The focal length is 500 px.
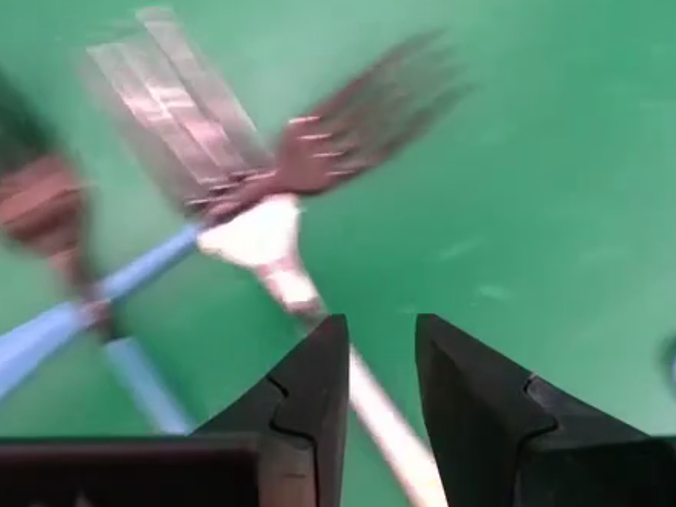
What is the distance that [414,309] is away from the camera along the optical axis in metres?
0.149

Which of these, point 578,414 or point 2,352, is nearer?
point 578,414

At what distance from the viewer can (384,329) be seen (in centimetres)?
14.8

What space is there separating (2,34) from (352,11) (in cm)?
9.7

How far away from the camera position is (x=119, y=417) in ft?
0.464

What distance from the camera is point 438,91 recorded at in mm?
147

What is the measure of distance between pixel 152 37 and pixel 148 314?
0.078 m

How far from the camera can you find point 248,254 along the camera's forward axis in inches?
5.59

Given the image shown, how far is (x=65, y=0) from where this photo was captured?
136 mm

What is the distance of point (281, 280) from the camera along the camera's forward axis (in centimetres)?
14.3

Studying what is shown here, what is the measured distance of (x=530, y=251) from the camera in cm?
15.2

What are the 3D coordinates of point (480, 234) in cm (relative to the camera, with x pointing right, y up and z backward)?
(4.3, 0.6, -15.0)

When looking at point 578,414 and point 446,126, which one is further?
point 446,126

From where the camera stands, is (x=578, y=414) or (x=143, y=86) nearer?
(x=578, y=414)

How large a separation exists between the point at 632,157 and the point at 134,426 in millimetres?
170

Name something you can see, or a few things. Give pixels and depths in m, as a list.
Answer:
- orange-handled fork (301, 284): 0.144 m
- metal tines (186, 100): 0.140 m

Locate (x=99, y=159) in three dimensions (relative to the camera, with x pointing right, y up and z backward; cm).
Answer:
(-6.7, 2.6, -13.8)

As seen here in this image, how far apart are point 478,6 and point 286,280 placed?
9.9 centimetres
